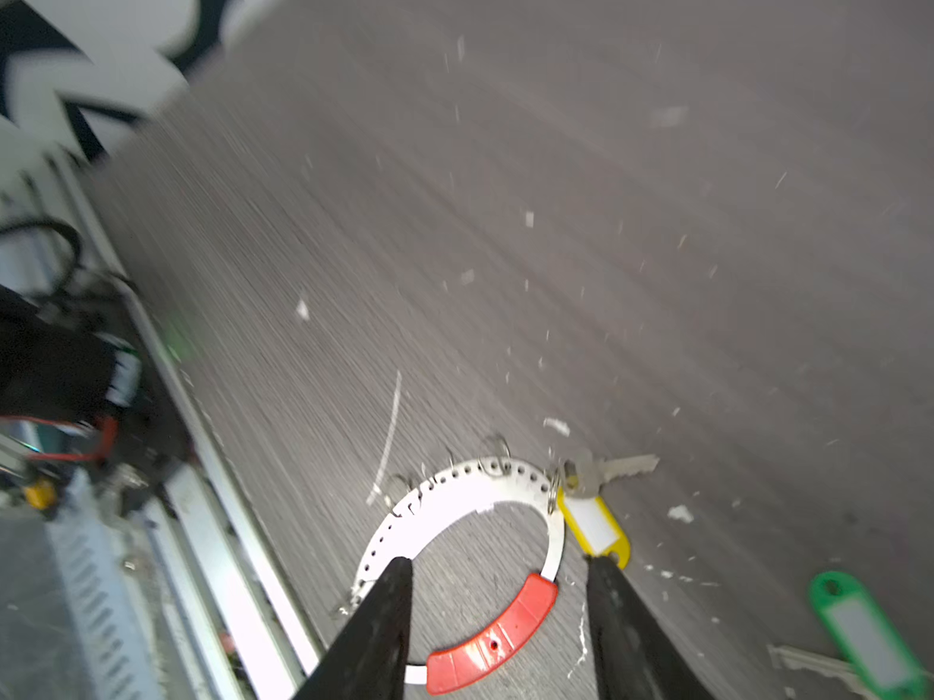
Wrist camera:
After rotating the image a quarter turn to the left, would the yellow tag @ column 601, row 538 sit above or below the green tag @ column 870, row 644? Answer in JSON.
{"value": "below"}
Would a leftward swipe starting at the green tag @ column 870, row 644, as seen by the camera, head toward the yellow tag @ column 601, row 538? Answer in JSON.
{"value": "yes"}
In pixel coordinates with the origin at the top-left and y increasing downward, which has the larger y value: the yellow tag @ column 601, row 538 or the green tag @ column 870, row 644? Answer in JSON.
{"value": "the green tag"}
